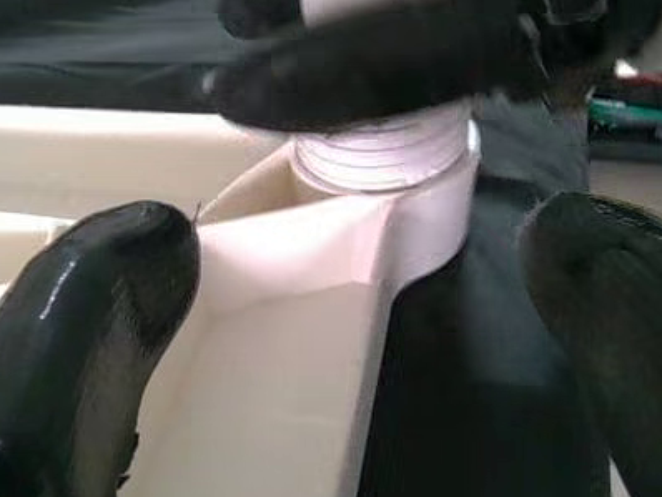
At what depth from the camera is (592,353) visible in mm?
85

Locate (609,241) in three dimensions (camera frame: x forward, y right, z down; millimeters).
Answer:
(80, 33, -1)

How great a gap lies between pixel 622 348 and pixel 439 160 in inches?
3.63

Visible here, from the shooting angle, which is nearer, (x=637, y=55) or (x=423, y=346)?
(x=637, y=55)

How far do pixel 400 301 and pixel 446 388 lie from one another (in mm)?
31

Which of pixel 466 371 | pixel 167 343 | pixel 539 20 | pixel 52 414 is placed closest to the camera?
pixel 52 414

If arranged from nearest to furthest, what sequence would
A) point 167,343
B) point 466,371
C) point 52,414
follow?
point 52,414, point 167,343, point 466,371

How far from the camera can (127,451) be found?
0.259 ft

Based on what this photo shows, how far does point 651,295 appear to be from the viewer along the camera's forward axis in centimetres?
7.1

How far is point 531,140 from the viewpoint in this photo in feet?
0.848

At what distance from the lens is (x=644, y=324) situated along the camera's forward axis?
7.3cm

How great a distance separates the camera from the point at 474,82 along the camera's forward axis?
0.139 meters

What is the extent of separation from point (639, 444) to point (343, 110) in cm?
8.9

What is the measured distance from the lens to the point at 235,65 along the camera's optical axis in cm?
15.1

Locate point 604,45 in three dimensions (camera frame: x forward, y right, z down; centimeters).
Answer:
(13.7, 5.6, -4.1)

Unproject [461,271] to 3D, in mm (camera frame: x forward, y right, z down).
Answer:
(215, 41, 7)

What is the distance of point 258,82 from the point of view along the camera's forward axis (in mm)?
144

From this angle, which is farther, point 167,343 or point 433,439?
point 433,439

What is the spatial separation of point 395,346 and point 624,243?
4.80 inches

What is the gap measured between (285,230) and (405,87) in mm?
45

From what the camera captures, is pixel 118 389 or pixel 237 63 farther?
pixel 237 63

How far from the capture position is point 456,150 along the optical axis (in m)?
0.166
